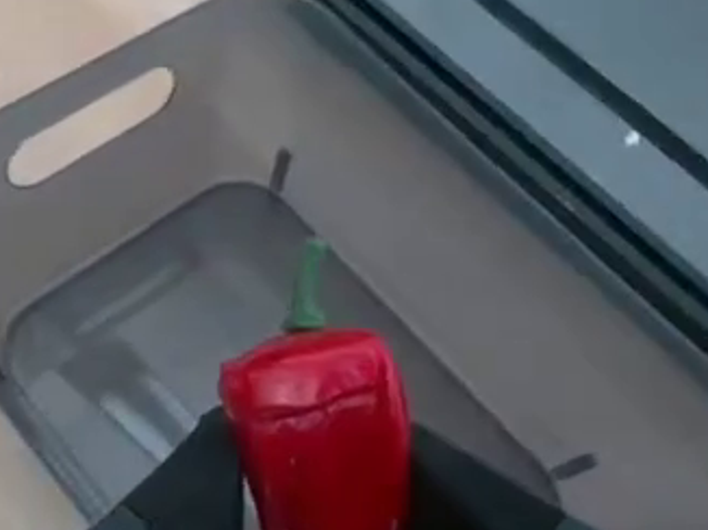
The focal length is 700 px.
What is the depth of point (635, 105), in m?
1.516
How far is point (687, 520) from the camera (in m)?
0.175
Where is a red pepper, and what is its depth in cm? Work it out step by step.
Location: (313, 402)
Opposite edges: (239, 448), (404, 395)
Span in pixels = √((404 − 239)² + (448 − 395)²) = 173 px
Actual span ≈ 2.3 cm
Depth = focal length × actual span ÷ span in pixels = 700 × 2.3 ÷ 173 = 9.3 cm
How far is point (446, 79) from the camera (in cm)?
28.5
